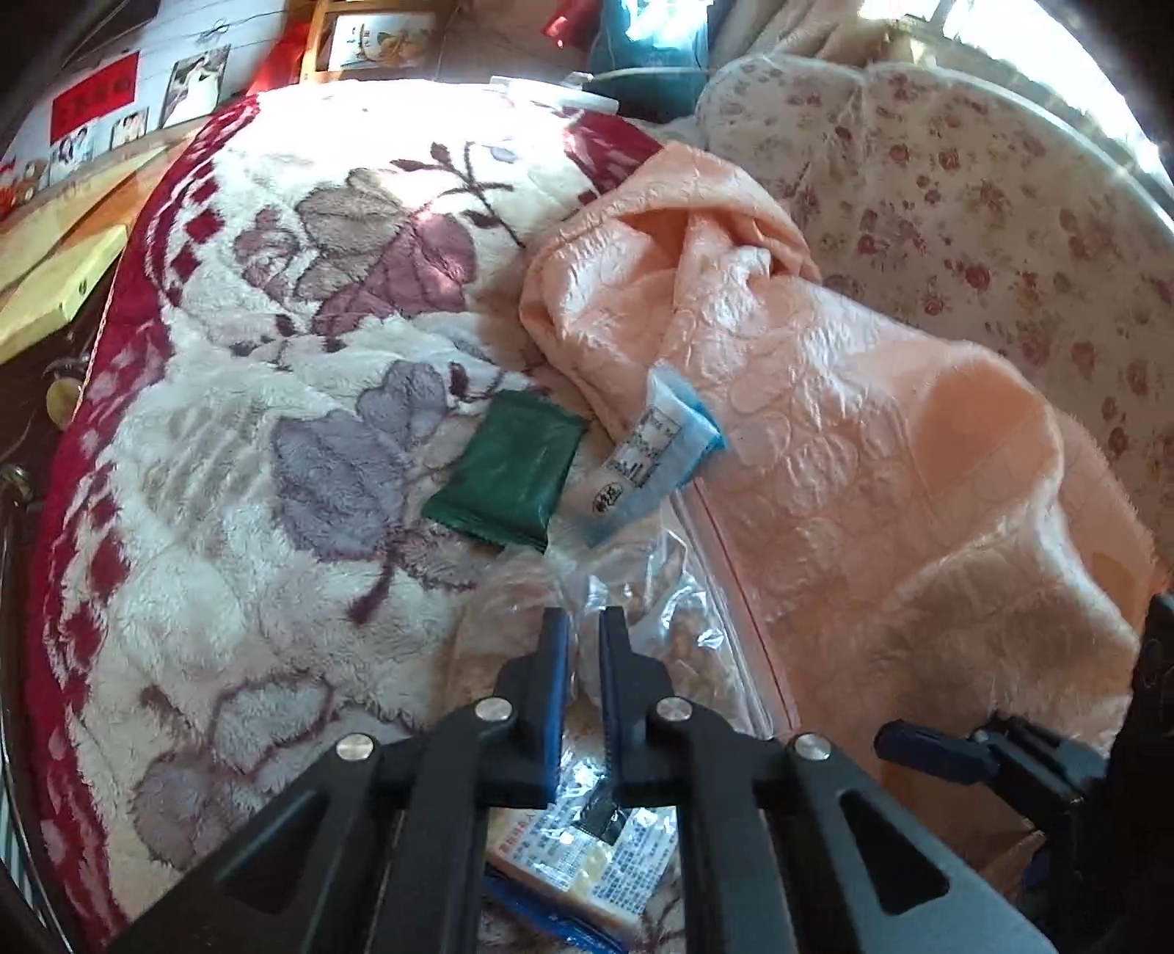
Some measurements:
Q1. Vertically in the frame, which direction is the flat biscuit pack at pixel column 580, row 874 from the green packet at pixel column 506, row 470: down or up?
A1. down

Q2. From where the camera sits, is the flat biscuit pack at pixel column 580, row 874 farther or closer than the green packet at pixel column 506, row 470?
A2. closer

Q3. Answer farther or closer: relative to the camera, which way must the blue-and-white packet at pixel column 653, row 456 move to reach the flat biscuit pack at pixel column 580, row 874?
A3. closer

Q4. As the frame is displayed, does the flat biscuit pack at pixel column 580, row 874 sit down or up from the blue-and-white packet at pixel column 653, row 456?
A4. down

